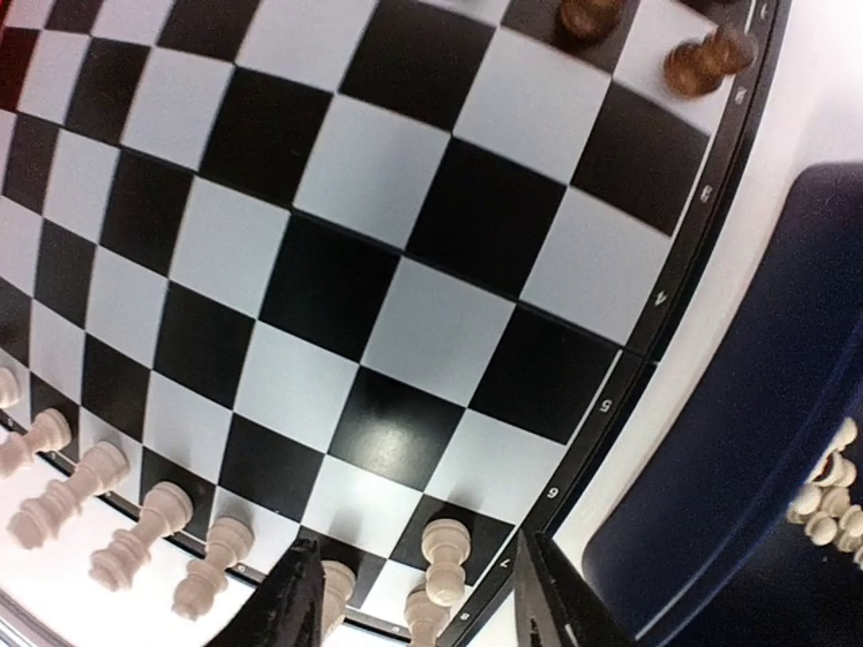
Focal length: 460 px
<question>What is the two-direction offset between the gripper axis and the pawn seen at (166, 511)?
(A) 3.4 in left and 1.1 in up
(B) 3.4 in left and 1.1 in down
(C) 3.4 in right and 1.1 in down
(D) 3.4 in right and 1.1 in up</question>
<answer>B</answer>
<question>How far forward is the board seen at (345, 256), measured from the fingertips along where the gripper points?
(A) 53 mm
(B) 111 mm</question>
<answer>A</answer>
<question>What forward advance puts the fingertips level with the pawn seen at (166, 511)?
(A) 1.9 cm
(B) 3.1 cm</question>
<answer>B</answer>
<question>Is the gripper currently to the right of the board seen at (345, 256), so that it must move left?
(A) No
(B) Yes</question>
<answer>B</answer>
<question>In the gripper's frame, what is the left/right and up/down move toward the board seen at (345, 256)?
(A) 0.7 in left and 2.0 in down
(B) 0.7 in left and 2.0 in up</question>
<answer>B</answer>
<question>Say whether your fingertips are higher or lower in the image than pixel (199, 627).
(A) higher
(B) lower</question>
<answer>A</answer>
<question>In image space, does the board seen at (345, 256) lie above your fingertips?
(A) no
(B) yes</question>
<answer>B</answer>
